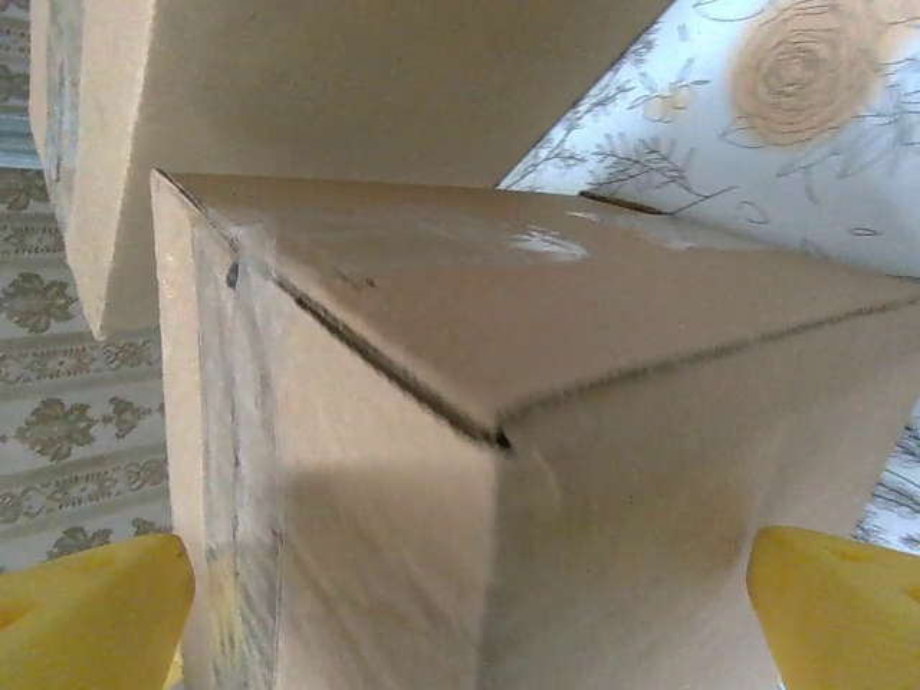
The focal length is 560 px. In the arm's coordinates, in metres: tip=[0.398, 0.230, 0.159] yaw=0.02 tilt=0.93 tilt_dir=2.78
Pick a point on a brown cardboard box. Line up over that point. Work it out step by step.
Brown cardboard box: pixel (515, 423)
Going straight down, the gripper lands at: (807, 411)
Offset right in the picture ≈ 0.032 m (as if seen from straight overhead; perspective puts the point's pixel left of the landing spot)
Offset up in the picture ≈ 0.033 m (as if seen from straight overhead; perspective puts the point's pixel below the landing spot)
Picture right, in the arm's axes = (cos(yaw), sin(yaw)) = (cos(0.02), sin(0.02)) = (1.000, 0.020)
Picture up, in the arm's axes = (-sin(yaw), cos(yaw)) = (-0.020, 1.000)
Move = offset right × picture right + offset up × picture up = 0.032 × (1.000, 0.020) + 0.033 × (-0.020, 1.000) = (0.031, 0.034) m
Goal = tip + move = (0.398, 0.230) + (0.031, 0.034) = (0.429, 0.264) m
Length of the move = √(0.031² + 0.034²) = 0.046 m
Lined up to begin with (within 0.02 m)? 0.046 ≥ 0.02, so no
